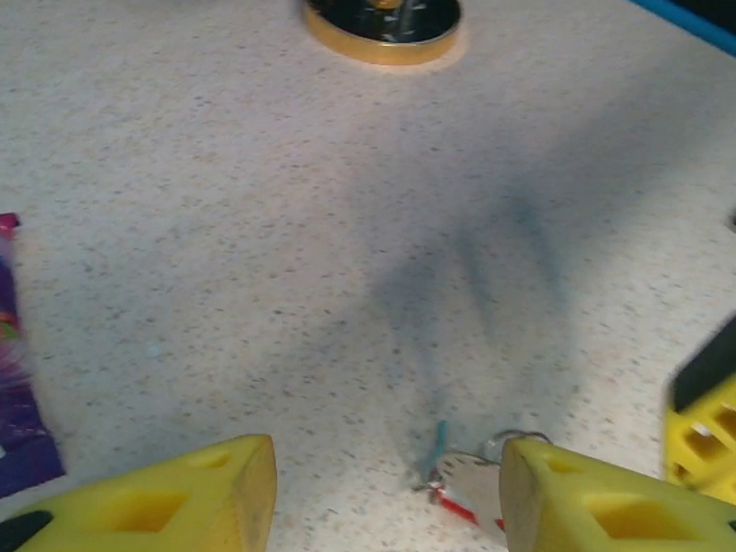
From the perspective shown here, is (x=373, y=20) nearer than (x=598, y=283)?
No

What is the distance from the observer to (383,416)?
0.280 meters

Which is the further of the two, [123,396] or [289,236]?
[289,236]

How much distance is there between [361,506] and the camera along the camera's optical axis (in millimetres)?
252

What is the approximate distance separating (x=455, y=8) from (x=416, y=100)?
0.131m

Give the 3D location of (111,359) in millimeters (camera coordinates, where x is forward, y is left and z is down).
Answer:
(281, 140, 46)

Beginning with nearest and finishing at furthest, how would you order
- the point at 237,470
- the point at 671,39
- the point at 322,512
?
1. the point at 237,470
2. the point at 322,512
3. the point at 671,39

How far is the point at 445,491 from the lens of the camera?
0.257 metres

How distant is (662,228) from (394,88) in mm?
248

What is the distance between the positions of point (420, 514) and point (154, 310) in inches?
7.35

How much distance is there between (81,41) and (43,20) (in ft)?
0.145

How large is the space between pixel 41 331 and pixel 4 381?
4.4 centimetres

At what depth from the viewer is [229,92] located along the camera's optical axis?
41.5cm

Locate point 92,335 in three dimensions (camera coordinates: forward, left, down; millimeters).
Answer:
(287, 155, 33)

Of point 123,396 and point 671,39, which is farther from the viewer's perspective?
point 671,39

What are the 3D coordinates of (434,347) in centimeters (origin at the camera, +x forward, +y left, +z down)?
(30.7, -4.0, 4.3)

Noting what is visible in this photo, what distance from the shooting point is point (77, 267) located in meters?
0.310

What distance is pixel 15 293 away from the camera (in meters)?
0.287

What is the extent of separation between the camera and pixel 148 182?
35.3 centimetres

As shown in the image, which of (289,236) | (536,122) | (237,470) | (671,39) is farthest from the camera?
(671,39)

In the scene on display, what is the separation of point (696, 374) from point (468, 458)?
0.117m

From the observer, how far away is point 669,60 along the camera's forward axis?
52.7 centimetres

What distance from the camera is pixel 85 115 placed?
38.2 centimetres
